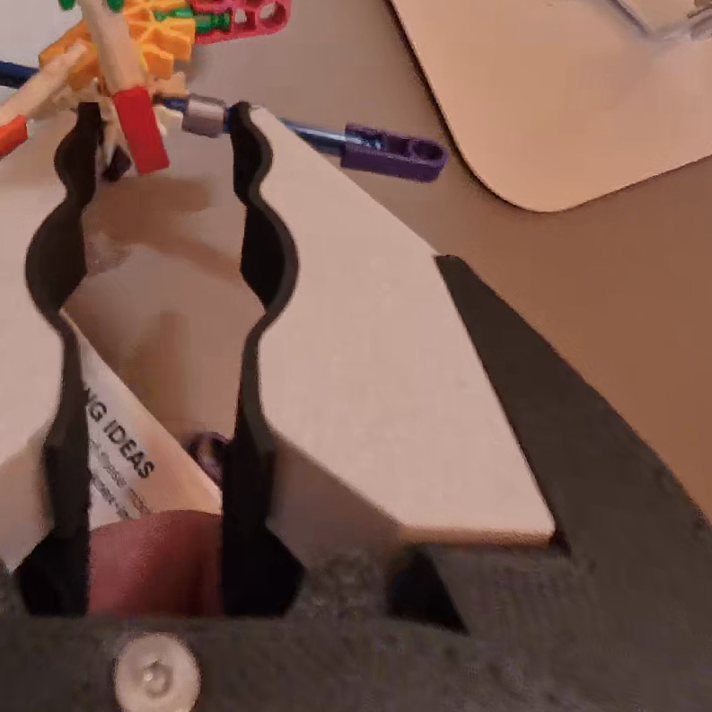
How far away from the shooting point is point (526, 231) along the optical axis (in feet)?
0.82

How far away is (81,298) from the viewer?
0.573 ft

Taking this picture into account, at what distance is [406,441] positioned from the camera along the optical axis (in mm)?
78

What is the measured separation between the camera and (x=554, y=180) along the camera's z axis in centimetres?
25.3

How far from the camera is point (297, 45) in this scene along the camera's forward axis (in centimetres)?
21.3

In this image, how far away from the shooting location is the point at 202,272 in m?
0.19

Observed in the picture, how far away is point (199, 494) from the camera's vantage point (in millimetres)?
171

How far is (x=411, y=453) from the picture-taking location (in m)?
0.08
